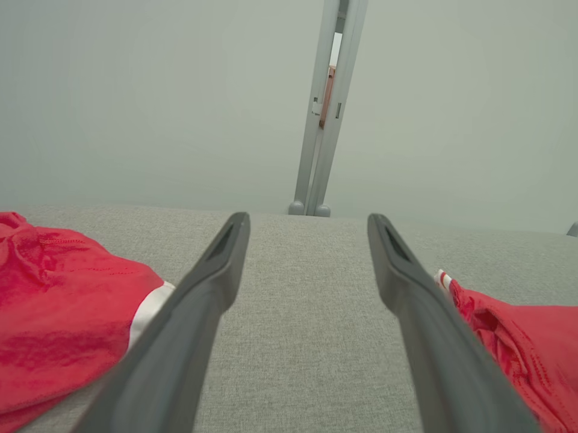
Depth to the spot at pixel (x=273, y=81), please.
Options: 62.9 centimeters | 15.0 centimeters | 30.7 centimeters
62.9 centimeters
Estimate the distance that separates the spot at pixel (x=256, y=250) and the spot at pixel (x=165, y=100).
Options: 45.5 centimeters | 21.0 centimeters | 98.5 centimeters | 9.7 centimeters
45.5 centimeters
Distance of the spot at pixel (x=256, y=250) from the lens?
Options: 83.6 centimeters | 34.6 centimeters | 22.2 centimeters | 53.7 centimeters
34.6 centimeters
State how much farther from the camera the spot at pixel (x=210, y=19) is than the spot at pixel (x=38, y=271).
Options: 32.9 centimeters | 46.4 centimeters
32.9 centimeters
I'd like the distance from the camera to the spot at pixel (x=542, y=64).
Options: 66.8 centimeters | 33.5 centimeters
66.8 centimeters
Less than 34 centimeters from the camera: is that where the spot at pixel (x=165, y=100) is?
Options: Yes | No
No
What's the distance to the spot at pixel (x=21, y=187) from the camera position?
Options: 47.5 centimeters | 67.2 centimeters
67.2 centimeters
What's the 3D distance the spot at pixel (x=21, y=187) to the spot at pixel (x=542, y=64)?
Options: 57.2 centimeters | 85.4 centimeters | 127.5 centimeters
127.5 centimeters
